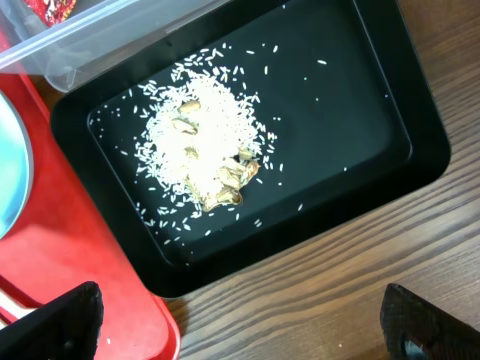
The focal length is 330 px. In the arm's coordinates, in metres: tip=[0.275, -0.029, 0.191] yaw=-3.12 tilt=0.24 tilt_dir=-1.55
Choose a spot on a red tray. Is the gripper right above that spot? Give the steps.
Red tray: at (58, 250)
Spot straight below the gripper: (242, 178)
Gap right in the picture ≈ -0.176 m
Gap up in the picture ≈ -0.073 m
Picture right, in the arm's axes = (cos(yaw), sin(yaw)) = (cos(-3.12), sin(-3.12)) = (-1.000, -0.022)
Picture up, in the arm's axes = (-sin(yaw), cos(yaw)) = (0.022, -1.000)
Move = gap right × picture right + gap up × picture up = -0.176 × (-1.000, -0.022) + (-0.073) × (0.022, -1.000) = (0.174, 0.077) m
New position = tip + move = (0.275, -0.029) + (0.174, 0.077) = (0.449, 0.048) m
Distance to move = √(0.174² + 0.077²) = 0.190 m
Lined up (within 0.02 m)? 0.190 ≥ 0.02, so no
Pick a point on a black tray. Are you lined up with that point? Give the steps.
Black tray: at (362, 149)
Spot straight below the gripper: (242, 178)
Gap right in the picture ≈ 0.105 m
Gap up in the picture ≈ 0.025 m
Picture right, in the arm's axes = (cos(yaw), sin(yaw)) = (cos(-3.12), sin(-3.12)) = (-1.000, -0.022)
Picture up, in the arm's axes = (-sin(yaw), cos(yaw)) = (0.022, -1.000)
Move = gap right × picture right + gap up × picture up = 0.105 × (-1.000, -0.022) + 0.025 × (0.022, -1.000) = (-0.104, -0.027) m
New position = tip + move = (0.275, -0.029) + (-0.104, -0.027) = (0.171, -0.056) m
Distance to move = √((-0.104)² + (-0.027)²) = 0.107 m
Lined up (within 0.02 m)? 0.107 ≥ 0.02, so no
